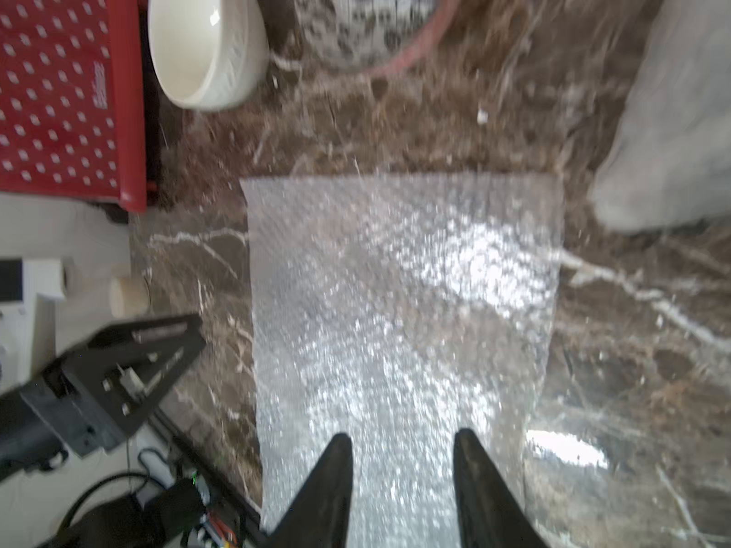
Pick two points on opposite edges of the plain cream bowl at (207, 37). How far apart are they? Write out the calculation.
Physical size: about 10.3 cm
Opposite edges: (151, 55), (268, 55)
Apparent size = 268 - 151 = 117 px
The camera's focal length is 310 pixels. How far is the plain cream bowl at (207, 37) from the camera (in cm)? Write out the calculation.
Depth = focal length * physical size / apparent size = 310 * 10.3 / 117 = 27.3 cm
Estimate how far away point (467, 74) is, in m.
0.198
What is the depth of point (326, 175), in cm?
27.0
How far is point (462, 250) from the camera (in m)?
0.214
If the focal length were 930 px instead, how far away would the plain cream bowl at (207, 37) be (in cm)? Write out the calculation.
Depth = focal length * physical size / apparent size = 930 * 10.3 / 117 = 81.9 cm
